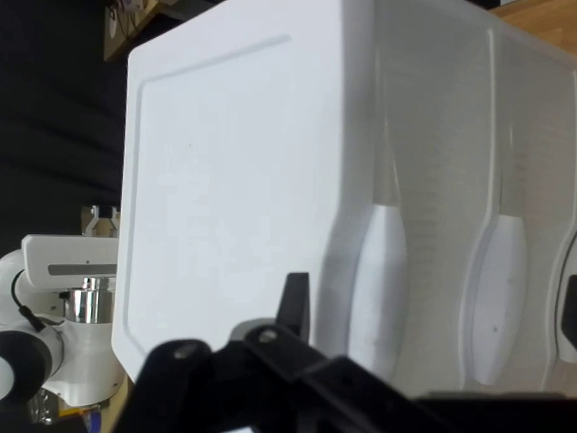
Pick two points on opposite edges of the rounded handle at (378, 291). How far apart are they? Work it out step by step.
Actual span ≈ 2.0 cm
Edge pixels: (354, 290), (405, 294)
Apparent span = sqrt((405 - 354)^2 + (294 - 290)^2) = 51 px
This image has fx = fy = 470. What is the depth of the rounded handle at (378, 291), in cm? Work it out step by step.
Distance = focal length * actual span / apparent span = 470 * 2.0 / 51 = 18.4 cm
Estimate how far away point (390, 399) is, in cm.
8.6
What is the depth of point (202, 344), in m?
0.111
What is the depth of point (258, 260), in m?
0.231
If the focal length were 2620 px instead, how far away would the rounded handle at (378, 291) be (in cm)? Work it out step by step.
Distance = focal length * actual span / apparent span = 2620 * 2.0 / 51 = 102.7 cm
